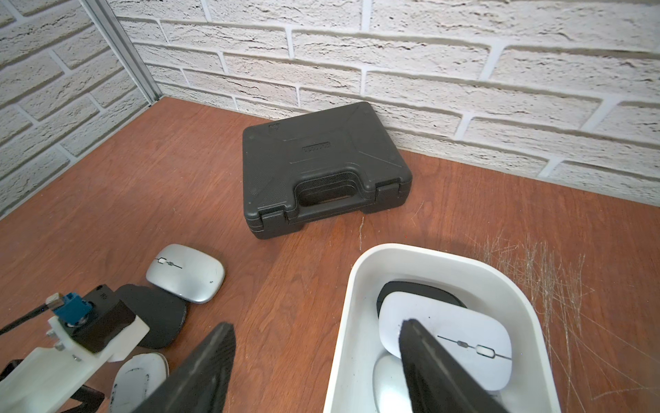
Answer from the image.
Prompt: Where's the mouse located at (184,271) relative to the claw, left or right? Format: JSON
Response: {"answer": "left"}

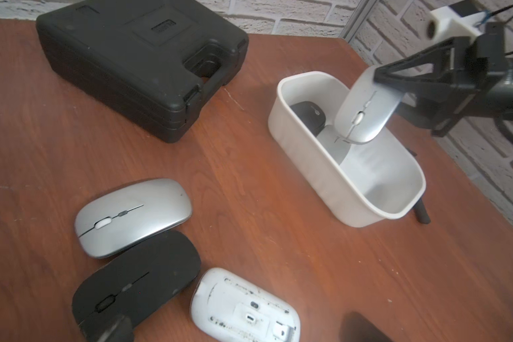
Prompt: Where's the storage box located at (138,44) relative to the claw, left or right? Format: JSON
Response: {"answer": "left"}

